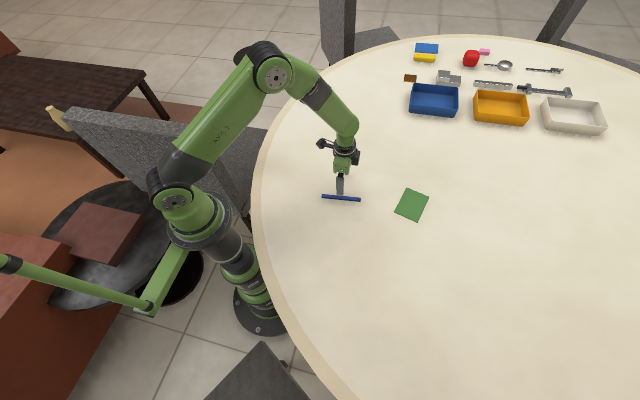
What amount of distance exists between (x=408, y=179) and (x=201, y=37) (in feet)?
10.492

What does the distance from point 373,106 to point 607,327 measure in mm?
979

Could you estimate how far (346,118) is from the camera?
655mm

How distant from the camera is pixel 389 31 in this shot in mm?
1881

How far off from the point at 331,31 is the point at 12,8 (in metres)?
5.143

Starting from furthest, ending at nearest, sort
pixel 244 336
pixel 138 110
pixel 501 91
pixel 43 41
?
pixel 43 41 → pixel 138 110 → pixel 244 336 → pixel 501 91

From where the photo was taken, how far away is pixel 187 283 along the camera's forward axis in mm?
1529

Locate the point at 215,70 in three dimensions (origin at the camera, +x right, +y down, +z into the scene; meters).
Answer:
(-1.044, -1.293, 2.673)

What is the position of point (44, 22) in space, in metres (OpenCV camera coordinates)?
(-3.549, -2.287, 3.448)

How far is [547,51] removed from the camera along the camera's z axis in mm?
1257

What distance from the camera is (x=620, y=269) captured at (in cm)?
73.2

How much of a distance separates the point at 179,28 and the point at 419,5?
283.0cm

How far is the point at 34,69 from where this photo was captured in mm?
2037

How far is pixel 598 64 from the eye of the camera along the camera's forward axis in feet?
3.895

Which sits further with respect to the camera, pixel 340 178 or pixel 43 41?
pixel 43 41

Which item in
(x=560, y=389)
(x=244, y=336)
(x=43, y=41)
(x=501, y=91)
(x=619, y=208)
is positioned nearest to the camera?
(x=560, y=389)

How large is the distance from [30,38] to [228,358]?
178.12 inches

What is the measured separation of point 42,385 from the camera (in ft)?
3.475

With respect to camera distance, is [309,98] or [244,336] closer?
[309,98]

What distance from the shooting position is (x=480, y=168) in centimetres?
93.3

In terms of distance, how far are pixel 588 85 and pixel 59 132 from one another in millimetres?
2777

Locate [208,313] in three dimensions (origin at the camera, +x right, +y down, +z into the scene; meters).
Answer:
(-0.613, 0.624, 1.472)
